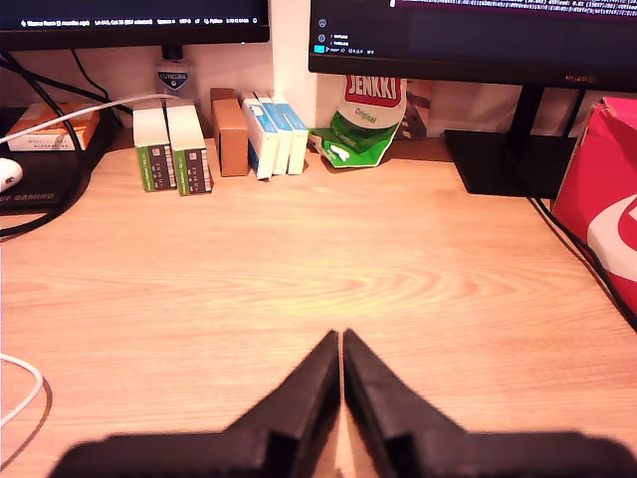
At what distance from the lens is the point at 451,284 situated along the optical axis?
0.362 meters

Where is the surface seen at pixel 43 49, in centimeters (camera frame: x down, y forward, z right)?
(-17.8, 40.1, -25.5)

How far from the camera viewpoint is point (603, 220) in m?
0.382

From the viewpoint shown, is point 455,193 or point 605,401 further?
point 455,193

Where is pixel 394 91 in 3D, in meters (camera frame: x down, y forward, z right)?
(-0.184, 0.526, 0.076)

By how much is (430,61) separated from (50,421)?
434 millimetres

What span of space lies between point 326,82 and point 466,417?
44.1cm

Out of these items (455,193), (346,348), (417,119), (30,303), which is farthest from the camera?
(417,119)

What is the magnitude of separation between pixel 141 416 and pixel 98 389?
0.035m

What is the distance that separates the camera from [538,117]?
24.63 inches

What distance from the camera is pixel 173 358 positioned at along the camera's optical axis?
282 millimetres

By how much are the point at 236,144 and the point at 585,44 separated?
0.363 meters

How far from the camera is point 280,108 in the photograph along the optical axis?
536mm

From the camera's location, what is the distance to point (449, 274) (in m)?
0.372

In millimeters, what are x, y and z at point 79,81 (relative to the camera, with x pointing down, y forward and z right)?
(-197, 534, -295)

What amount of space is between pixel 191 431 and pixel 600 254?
0.346 m

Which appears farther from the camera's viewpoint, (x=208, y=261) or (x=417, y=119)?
(x=417, y=119)

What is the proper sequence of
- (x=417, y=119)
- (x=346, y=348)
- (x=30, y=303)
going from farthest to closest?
(x=417, y=119) → (x=30, y=303) → (x=346, y=348)

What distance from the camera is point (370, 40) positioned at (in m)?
0.448

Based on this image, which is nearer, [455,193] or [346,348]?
[346,348]

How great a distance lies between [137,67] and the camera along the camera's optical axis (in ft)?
1.758

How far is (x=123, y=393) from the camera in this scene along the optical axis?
10.22 inches

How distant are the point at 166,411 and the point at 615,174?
381mm
